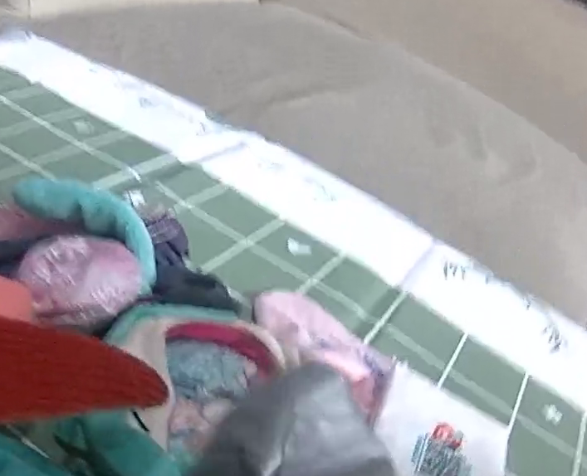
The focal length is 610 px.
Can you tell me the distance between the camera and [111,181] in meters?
0.38

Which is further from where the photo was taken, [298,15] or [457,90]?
[298,15]

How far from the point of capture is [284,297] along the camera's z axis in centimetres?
33.1

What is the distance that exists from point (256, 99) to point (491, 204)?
24.4 cm

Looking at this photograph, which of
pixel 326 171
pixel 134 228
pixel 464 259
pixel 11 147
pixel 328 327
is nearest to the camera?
pixel 134 228

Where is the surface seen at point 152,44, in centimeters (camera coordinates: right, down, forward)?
(-15.3, -22.1, 66.4)

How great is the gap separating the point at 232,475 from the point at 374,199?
397 millimetres

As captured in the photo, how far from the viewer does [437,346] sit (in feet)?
1.15

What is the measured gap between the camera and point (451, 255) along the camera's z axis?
461 millimetres

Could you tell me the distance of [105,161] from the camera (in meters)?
0.40

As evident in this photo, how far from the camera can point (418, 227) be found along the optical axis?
1.616 ft

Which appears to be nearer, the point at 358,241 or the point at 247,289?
the point at 247,289

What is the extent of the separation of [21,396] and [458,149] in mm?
590

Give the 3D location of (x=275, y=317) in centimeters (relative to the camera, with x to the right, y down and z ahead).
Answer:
(-0.9, 3.9, 30.7)

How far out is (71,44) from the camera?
0.60 m

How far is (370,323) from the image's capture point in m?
0.34

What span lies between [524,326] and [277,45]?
1.707 feet

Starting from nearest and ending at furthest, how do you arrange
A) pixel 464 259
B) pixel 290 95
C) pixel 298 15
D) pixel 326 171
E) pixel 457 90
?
1. pixel 464 259
2. pixel 326 171
3. pixel 290 95
4. pixel 457 90
5. pixel 298 15

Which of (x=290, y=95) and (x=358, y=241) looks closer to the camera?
(x=358, y=241)

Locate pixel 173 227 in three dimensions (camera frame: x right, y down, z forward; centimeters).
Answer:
(-6.2, -0.6, 32.1)

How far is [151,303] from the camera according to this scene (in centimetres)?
24.6

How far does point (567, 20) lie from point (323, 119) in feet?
2.21

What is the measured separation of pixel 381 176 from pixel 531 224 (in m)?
0.16
